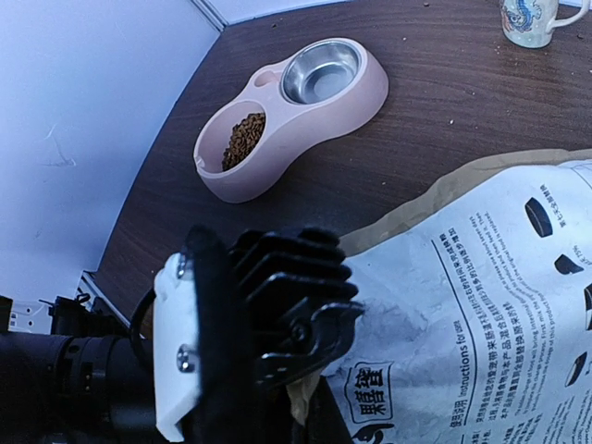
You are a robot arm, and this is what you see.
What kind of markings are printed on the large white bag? Chinese and English text with dark bowl-like drawings
In three-dimensional space, how far apart are the dark wooden table seen at x=435, y=139 and the pet food seen at x=243, y=139 in centimeters? About 25.9 centimeters apart.
what depth is the dark wooden table seen at x=435, y=139 at
[centimeters] It's roughly 33.1 centimeters from the lens.
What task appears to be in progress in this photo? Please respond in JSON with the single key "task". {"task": "filling a pet bowl with dry food from a bag"}
Give me the direct distance from the single pink plastic double bowl seen at x=356, y=92 to the spot at x=73, y=166. [centimeters] 57.5 centimeters
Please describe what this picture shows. A black ribbed gripper is positioned beside a large white printed bag on a dark wooden table, with a pink double bowl holding brown kibble and an empty metal bowl, and a decorated mug near the upper right corner.
